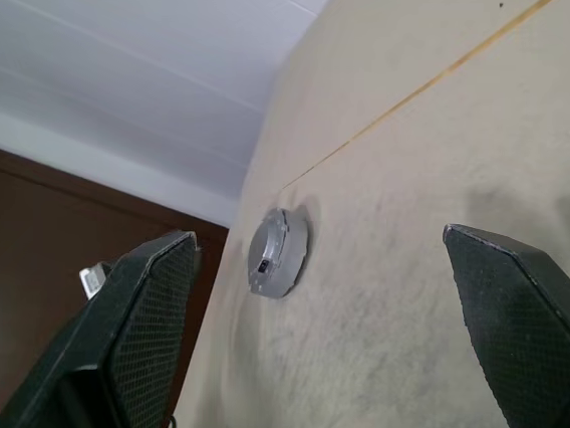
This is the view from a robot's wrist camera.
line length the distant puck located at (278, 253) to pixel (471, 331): 11.5 inches.
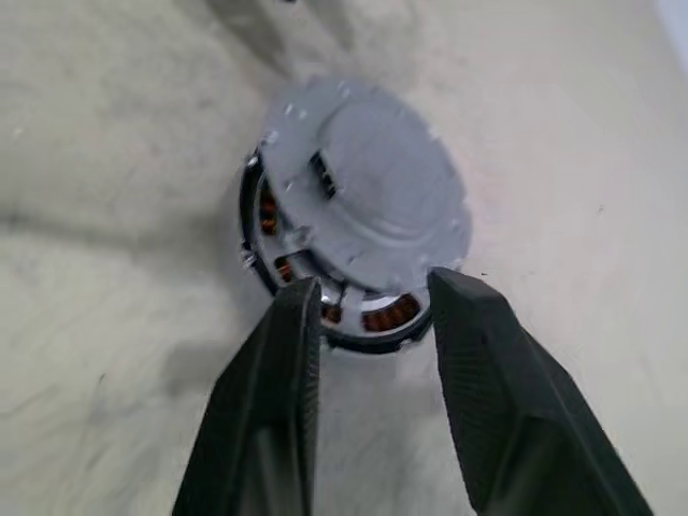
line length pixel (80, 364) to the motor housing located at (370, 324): 3.7 inches.
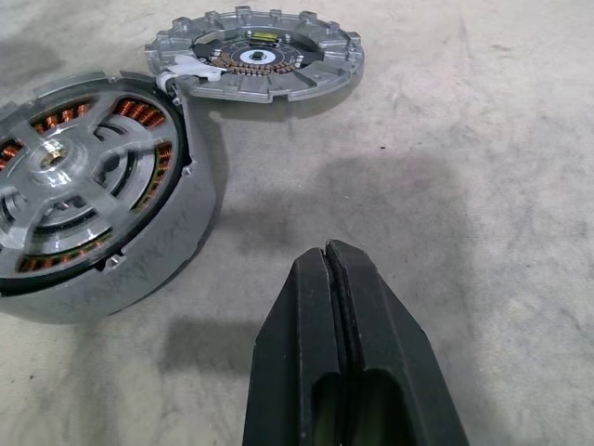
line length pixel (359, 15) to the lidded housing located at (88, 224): 6.7 inches.
